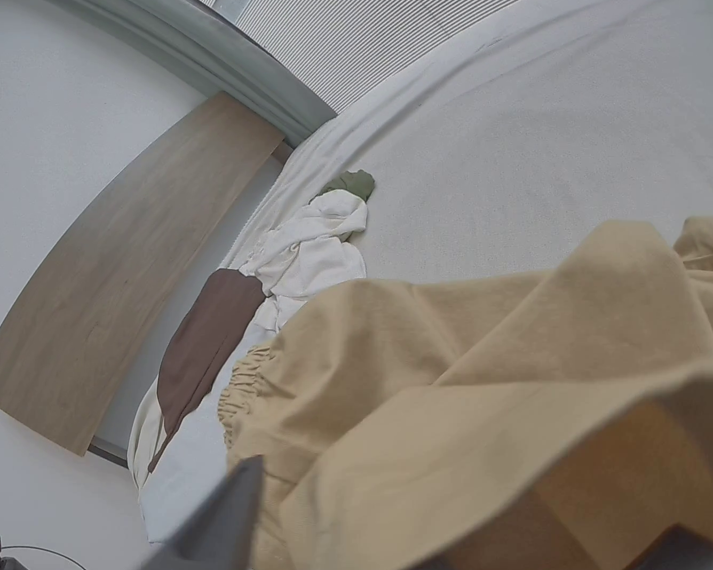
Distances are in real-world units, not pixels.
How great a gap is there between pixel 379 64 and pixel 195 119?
2.572ft

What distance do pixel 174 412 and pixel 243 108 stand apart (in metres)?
1.324

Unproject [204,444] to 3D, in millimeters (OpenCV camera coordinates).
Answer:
(-175, 191, 262)

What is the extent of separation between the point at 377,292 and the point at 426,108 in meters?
0.453

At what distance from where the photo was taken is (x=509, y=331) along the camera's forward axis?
112 mm

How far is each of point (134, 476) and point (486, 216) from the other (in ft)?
2.735

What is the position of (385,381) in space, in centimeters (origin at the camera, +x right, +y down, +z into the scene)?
(1.6, 4.7, 13.4)

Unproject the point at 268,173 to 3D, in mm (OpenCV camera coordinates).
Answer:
(-395, -535, 1226)

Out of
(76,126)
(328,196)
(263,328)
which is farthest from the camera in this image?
(76,126)

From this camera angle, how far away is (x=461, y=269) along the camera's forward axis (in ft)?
0.719

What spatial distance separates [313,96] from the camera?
42.10 inches

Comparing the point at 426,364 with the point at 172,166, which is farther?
the point at 172,166

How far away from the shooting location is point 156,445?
395 mm

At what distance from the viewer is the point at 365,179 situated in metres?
0.408

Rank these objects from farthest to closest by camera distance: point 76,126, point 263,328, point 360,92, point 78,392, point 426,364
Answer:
1. point 360,92
2. point 76,126
3. point 78,392
4. point 263,328
5. point 426,364

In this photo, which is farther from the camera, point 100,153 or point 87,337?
point 100,153

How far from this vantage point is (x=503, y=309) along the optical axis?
0.137 m

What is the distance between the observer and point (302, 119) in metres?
1.150

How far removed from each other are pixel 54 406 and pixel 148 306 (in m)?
0.405

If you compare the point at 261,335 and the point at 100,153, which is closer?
the point at 261,335

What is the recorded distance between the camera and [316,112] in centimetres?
112.5

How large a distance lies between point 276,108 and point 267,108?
0.137 ft

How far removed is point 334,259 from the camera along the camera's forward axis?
306 millimetres
